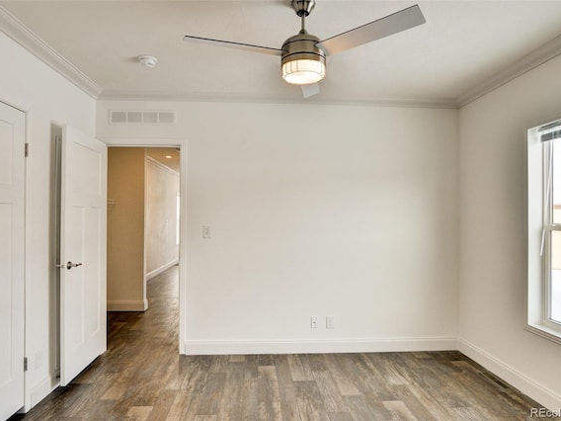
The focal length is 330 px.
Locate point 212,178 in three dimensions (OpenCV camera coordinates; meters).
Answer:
(-0.67, -0.32, 3.20)

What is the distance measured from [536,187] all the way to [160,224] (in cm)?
673

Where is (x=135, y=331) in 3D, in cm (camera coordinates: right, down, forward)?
(-167, 140, 375)

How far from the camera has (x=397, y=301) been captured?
3.29 meters

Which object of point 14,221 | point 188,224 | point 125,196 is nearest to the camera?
point 14,221

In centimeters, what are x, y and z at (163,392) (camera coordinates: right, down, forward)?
(-89, 138, 247)

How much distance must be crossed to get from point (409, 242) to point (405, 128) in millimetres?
1159

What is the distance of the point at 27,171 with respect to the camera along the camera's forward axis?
7.24 feet

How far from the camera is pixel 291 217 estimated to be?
3245mm

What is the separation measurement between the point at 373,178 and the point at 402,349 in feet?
5.71

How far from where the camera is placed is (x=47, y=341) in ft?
8.03

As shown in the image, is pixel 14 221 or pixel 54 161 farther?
pixel 54 161

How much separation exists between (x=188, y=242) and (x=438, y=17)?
2656mm

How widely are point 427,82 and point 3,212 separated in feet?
11.0

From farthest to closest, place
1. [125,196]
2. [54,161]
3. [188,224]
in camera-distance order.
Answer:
[125,196], [188,224], [54,161]

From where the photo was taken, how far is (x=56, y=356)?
255 centimetres

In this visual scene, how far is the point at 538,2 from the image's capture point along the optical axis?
71.6 inches

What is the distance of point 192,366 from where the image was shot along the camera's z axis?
2.91 m

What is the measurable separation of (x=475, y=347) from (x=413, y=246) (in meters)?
1.06

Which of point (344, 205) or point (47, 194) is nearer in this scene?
point (47, 194)

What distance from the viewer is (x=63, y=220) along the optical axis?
8.01 feet

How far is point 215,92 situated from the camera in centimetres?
311

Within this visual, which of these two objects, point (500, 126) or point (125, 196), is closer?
point (500, 126)
